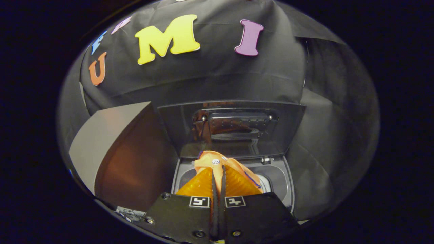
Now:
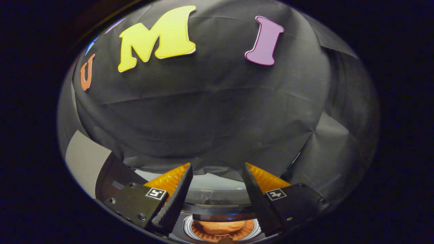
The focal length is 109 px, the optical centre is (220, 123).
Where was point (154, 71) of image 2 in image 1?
[169, 63]
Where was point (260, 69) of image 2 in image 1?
[248, 58]
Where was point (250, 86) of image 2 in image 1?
[241, 71]
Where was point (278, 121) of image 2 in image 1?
[267, 97]
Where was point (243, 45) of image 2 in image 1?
[233, 42]
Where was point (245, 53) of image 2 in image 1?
[234, 48]
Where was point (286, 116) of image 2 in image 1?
[273, 93]
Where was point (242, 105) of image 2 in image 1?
[237, 86]
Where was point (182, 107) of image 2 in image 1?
[191, 89]
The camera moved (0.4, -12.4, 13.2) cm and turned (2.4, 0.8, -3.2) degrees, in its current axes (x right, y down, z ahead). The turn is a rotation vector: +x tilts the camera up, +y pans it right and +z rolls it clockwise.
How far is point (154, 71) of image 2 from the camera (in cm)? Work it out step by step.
In image 1: (169, 63)
Lens distortion: too large to triangulate
Depth ≈ 31.4 cm
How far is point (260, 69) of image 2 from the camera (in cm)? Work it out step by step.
In image 1: (248, 58)
Lens distortion: too large to triangulate
Depth ≈ 35.0 cm
